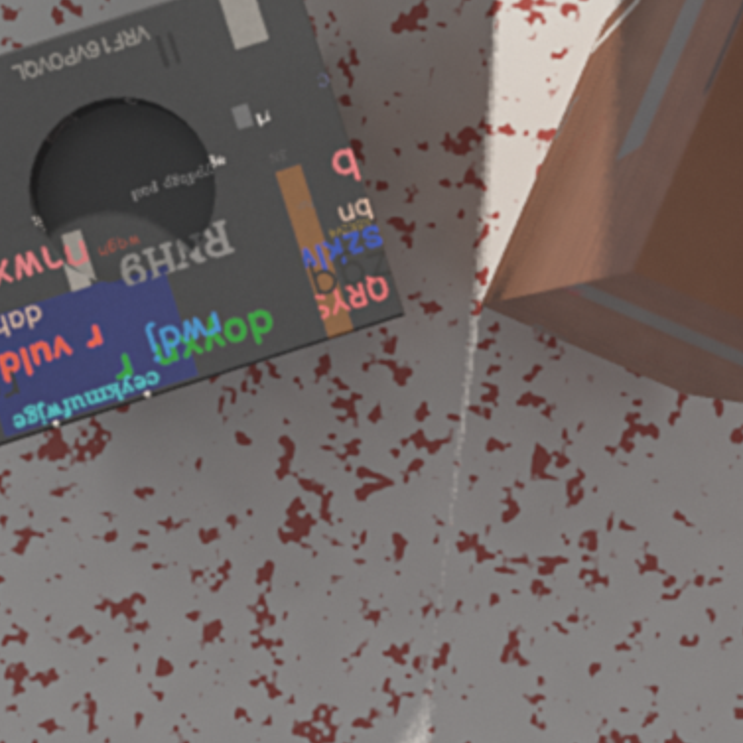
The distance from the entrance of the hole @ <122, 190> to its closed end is 0.007 meters.
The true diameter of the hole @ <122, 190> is 0.027 meters.
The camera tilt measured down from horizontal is 88°.
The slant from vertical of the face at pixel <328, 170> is 90°.
